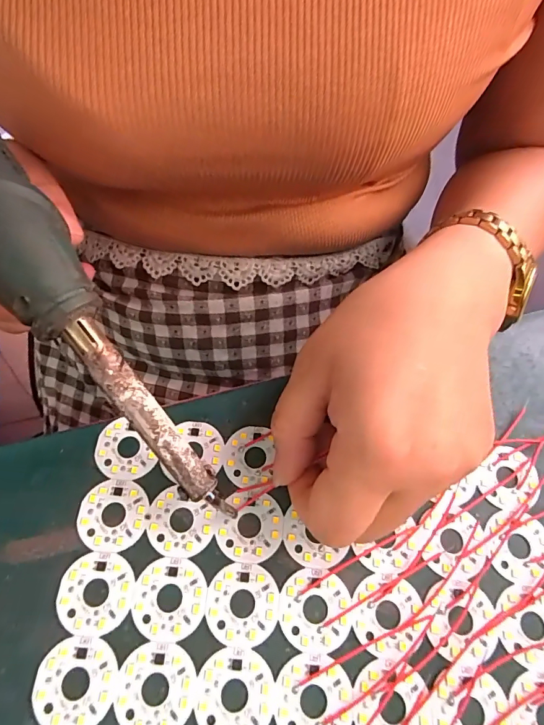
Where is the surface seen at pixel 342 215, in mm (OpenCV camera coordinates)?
(46, -96, 264)

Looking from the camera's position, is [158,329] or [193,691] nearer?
[193,691]

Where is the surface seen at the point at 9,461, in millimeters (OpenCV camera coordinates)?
(-124, 47, 191)

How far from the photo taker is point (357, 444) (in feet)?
0.453

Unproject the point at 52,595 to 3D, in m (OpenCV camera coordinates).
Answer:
(-0.092, 0.098, 0.169)

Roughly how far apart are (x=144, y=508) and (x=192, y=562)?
0.033 meters

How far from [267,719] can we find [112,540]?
3.67 inches

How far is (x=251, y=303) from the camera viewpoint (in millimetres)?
268

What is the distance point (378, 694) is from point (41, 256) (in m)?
0.209

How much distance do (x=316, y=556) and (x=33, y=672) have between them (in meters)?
0.120

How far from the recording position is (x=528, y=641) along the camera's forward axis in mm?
168

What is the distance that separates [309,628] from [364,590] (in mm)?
28

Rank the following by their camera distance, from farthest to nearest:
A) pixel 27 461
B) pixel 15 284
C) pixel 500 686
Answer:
pixel 27 461 → pixel 500 686 → pixel 15 284

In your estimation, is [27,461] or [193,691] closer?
[193,691]

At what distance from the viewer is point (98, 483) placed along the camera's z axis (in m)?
0.190

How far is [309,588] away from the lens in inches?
6.84

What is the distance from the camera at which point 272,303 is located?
0.890ft

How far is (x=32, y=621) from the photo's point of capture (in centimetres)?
16.5

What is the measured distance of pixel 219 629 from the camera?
0.547 feet

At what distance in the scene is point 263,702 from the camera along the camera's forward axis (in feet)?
0.515

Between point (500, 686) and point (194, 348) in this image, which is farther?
point (194, 348)

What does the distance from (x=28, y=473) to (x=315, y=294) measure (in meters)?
0.197

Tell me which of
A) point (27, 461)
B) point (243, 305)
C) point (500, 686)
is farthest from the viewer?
point (243, 305)
